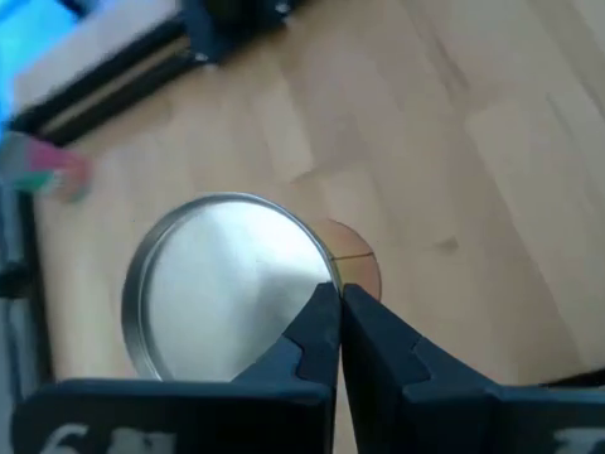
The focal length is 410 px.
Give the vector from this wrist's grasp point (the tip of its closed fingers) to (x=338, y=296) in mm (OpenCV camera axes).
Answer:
(-1, -4, -14)

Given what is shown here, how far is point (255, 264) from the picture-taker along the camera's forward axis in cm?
12.2

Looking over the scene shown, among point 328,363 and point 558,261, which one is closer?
point 328,363

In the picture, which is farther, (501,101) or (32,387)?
(32,387)

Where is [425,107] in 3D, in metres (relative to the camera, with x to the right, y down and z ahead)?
(0.115, -0.112, 0.383)

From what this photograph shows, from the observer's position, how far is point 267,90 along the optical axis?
1.487 feet

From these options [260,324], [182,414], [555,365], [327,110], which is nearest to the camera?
[182,414]

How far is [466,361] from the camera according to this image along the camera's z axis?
329 mm

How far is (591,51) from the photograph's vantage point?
340mm

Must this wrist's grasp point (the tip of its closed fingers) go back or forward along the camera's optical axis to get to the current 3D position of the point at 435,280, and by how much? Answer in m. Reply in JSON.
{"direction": "forward", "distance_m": 0.241}

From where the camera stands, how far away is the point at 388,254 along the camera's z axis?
370mm

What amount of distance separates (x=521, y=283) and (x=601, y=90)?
17.1 centimetres

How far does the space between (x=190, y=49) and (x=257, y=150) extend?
156 millimetres

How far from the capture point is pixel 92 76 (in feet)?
1.77

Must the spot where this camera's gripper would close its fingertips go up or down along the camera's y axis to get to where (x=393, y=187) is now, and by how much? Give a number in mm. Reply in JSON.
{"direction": "up", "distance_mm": 57}

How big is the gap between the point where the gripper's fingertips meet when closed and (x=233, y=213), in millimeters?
41

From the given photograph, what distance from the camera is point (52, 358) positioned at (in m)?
0.49

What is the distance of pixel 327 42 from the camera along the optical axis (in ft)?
1.44

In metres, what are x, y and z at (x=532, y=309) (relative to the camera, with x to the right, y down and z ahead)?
(0.181, 0.065, 0.320)

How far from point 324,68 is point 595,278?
0.31 m

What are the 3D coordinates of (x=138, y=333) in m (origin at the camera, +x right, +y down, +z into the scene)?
(-0.052, 0.033, 0.127)

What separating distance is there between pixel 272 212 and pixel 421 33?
35.6cm

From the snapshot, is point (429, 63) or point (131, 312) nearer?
point (131, 312)

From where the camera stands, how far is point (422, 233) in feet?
1.19

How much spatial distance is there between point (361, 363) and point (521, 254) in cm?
29.9

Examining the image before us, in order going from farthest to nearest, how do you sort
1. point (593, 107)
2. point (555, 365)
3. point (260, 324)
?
point (593, 107)
point (555, 365)
point (260, 324)

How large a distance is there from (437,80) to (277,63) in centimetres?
17.6
